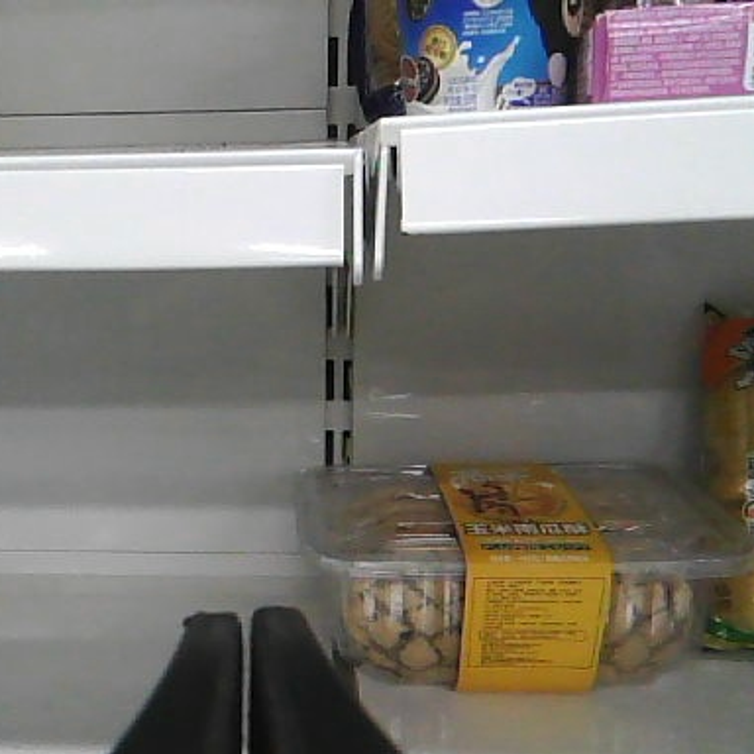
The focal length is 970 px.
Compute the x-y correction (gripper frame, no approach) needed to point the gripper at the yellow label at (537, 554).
right by 15.7 cm; down by 16.1 cm

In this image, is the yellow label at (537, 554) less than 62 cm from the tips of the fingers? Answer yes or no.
yes

